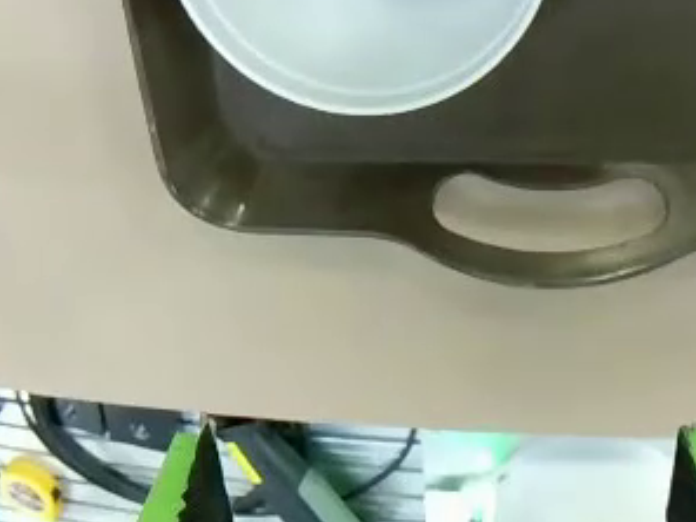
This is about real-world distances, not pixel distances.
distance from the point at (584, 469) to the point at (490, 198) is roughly 30.1 cm
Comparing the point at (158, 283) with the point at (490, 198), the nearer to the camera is the point at (490, 198).
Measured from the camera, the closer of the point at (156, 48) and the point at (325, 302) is the point at (156, 48).
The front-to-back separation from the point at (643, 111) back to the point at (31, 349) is 14.2 cm.
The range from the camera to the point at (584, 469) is 54.3 cm.
